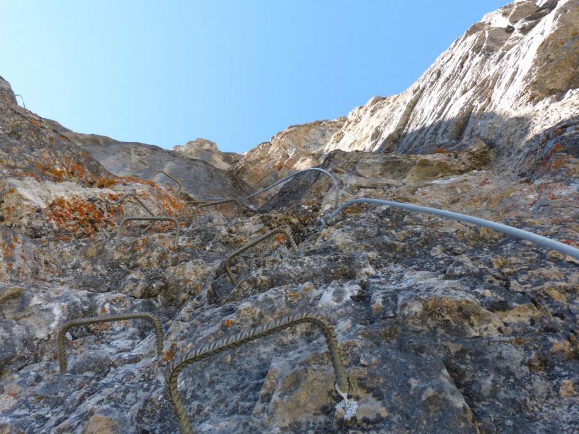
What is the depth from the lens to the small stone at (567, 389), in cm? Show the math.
Opposite edges: (558, 394), (578, 394)
True size across the line of sight ~ 9.4 cm
Size in the image = 578 - 558 = 20 px
Focal length ~ 410 px
Distance from the camera = focal length * true size / size in the image = 410 * 9.4 / 20 = 192.7 cm
